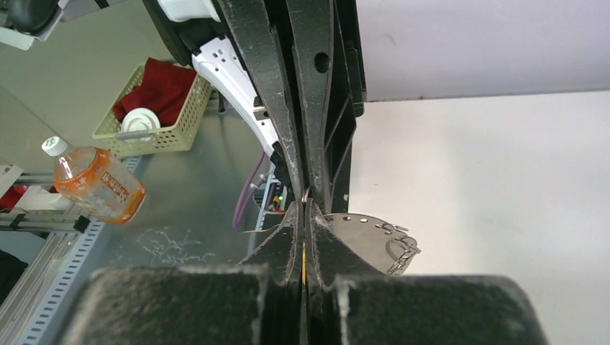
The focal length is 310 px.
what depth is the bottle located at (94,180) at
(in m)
0.536 m
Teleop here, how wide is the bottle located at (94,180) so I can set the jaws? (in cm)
10.3 cm
